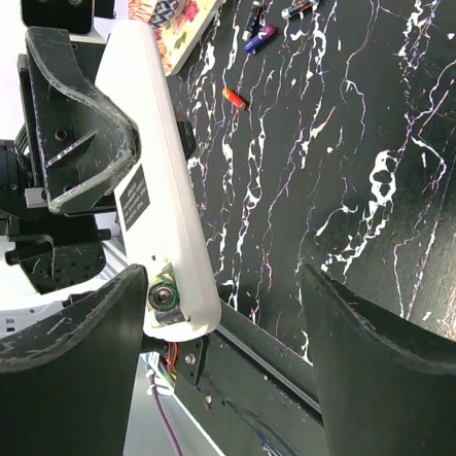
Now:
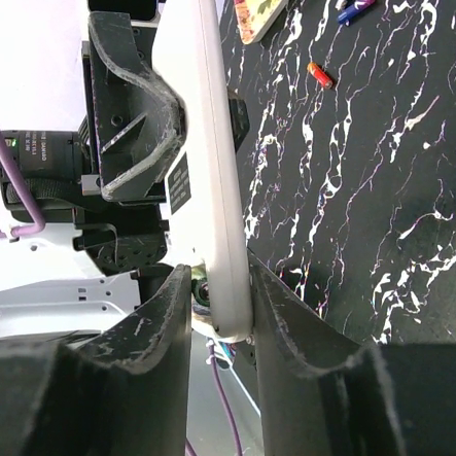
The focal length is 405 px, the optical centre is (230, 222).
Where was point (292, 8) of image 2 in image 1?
[205, 42]
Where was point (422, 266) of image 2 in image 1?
[338, 256]
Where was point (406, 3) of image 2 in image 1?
[300, 32]
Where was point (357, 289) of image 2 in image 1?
[284, 289]
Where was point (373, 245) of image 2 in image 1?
[294, 245]
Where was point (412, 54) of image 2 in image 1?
[310, 73]
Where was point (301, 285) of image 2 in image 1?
[233, 296]
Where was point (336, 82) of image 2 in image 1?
[248, 104]
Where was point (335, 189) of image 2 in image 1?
[256, 200]
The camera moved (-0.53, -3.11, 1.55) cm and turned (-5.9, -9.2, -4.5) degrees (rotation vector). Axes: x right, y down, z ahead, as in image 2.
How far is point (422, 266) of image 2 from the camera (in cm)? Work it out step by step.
Same point in image 1: (338, 256)
Lens distortion: small
Without the rotation = (338, 256) rotated by (5.9, 9.2, 4.5) degrees = (409, 226)
Parallax in y = 226 − 266 = -40 px
Pixels from centre = 226 − 222 = 4 px
Depth = (focal length × move down − pixels from centre × move ahead) / parallax = (405 × (-3.11) − 4 × 1.55) / (-40) = (-1259.55 − 6.2) / (-40) = -1265.75 / (-40) = 31.6 cm
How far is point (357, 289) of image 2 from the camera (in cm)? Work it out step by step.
Same point in image 1: (284, 289)
Lens distortion: small
Without the rotation = (284, 289) rotated by (5.9, 9.2, 4.5) degrees = (347, 255)
Parallax in y = 255 − 289 = -34 px
Pixels from centre = 255 − 222 = 33 px
Depth = (focal length × move down − pixels from centre × move ahead) / parallax = (405 × (-3.11) − 33 × 1.55) / (-34) = (-1259.55 − 51.15) / (-34) = -1310.7 / (-34) = 38.6 cm
